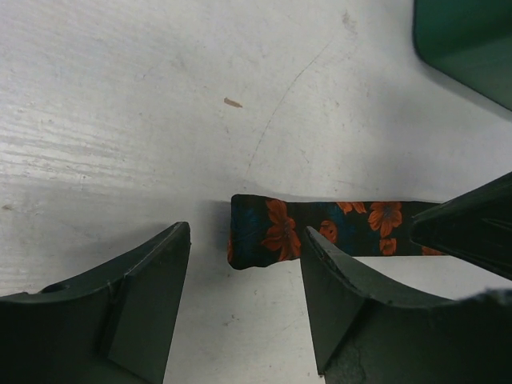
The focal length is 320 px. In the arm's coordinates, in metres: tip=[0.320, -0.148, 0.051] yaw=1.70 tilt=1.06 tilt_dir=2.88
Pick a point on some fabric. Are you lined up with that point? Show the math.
Fabric: at (269, 226)
Spot straight below the gripper: (243, 231)
Error right in the picture ≈ 0.010 m
Error up in the picture ≈ 0.003 m
Picture right, in the arm's axes = (cos(yaw), sin(yaw)) = (cos(1.70), sin(1.70)) = (-0.129, 0.992)
Picture up, in the arm's axes = (-sin(yaw), cos(yaw)) = (-0.992, -0.129)
Move = error right × picture right + error up × picture up = 0.010 × (-0.129, 0.992) + 0.003 × (-0.992, -0.129) = (-0.004, 0.010) m
Target = tip + move = (0.320, -0.148) + (-0.004, 0.010) = (0.316, -0.138) m
Distance to move = √((-0.004)² + 0.010²) = 0.011 m
Lined up (within 0.02 m)? 0.011 < 0.02, so yes
